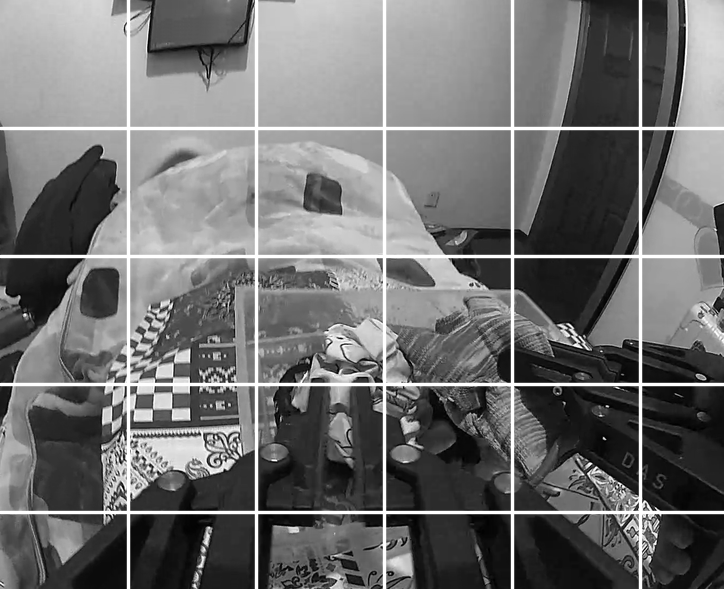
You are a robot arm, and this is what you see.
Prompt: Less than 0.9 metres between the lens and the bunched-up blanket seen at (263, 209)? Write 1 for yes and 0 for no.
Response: 1

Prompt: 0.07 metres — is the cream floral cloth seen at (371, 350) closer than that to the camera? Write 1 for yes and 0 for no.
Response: 0

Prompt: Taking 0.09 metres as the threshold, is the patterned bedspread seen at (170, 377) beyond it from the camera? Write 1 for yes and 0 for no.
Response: 1

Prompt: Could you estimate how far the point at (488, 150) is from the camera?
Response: 1.75 metres

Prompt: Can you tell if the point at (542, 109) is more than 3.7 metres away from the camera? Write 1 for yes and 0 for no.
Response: 0

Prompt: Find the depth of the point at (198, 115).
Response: 1.11 metres

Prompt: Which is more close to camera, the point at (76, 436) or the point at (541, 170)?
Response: the point at (76, 436)

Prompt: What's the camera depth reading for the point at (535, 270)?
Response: 1.94 metres

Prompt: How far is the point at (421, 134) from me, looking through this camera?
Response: 1.55 metres

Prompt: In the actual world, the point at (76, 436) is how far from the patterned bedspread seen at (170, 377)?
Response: 0.23 metres

